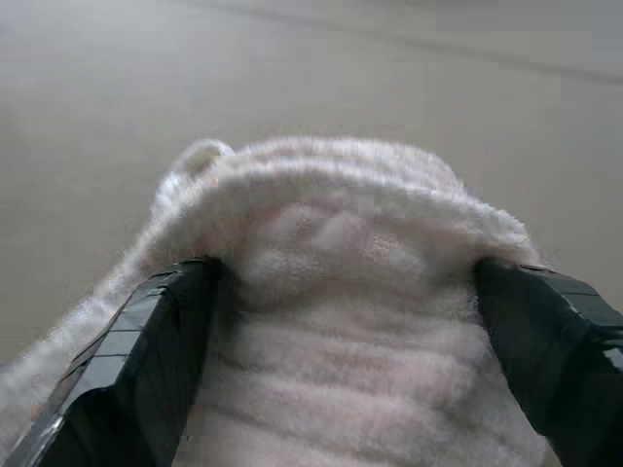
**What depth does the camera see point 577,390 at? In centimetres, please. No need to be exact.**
Looks like 6 centimetres.

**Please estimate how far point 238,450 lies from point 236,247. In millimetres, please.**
45 millimetres

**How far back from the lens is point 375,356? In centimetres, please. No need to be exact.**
I'd say 9 centimetres.

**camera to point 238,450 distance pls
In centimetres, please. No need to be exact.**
It's about 8 centimetres away.

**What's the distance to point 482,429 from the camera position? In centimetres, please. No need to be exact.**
Depth: 8 centimetres.

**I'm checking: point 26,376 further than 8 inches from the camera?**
no

